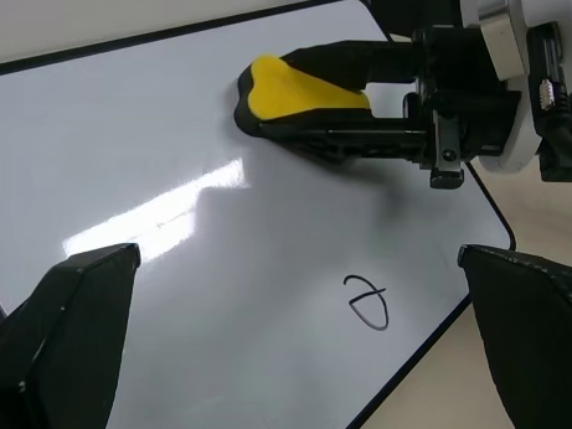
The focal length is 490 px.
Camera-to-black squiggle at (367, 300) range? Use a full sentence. The black squiggle at (367, 300) appears at a camera distance of 23.8 centimeters.
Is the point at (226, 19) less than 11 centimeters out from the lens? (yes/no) No.
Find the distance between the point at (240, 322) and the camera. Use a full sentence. Relative to the camera, the point at (240, 322) sits at a depth of 19.8 centimeters.
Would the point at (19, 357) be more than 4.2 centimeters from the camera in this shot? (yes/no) Yes.
